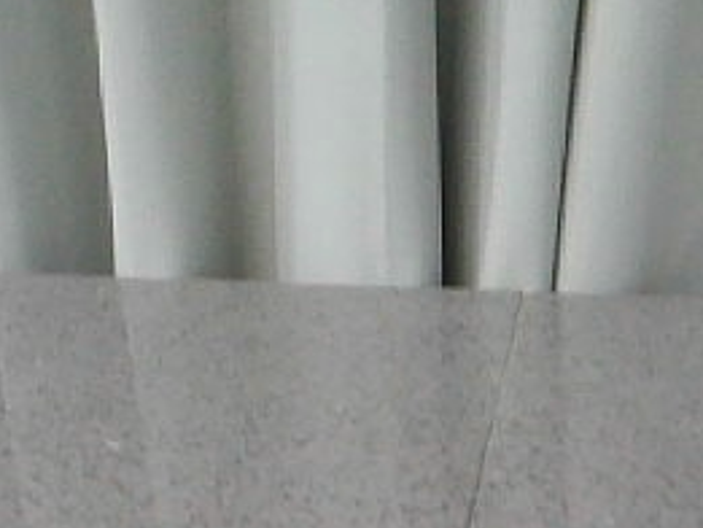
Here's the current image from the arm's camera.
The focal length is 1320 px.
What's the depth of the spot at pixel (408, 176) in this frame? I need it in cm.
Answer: 67.9cm
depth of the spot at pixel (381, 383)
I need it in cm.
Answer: 58.6cm
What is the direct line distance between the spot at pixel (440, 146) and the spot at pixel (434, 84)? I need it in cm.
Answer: 3.7cm
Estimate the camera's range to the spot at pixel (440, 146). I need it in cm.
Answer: 69.4cm
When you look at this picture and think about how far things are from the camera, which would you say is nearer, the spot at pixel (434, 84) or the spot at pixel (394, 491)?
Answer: the spot at pixel (394, 491)
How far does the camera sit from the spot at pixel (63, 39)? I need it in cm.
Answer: 75.1cm
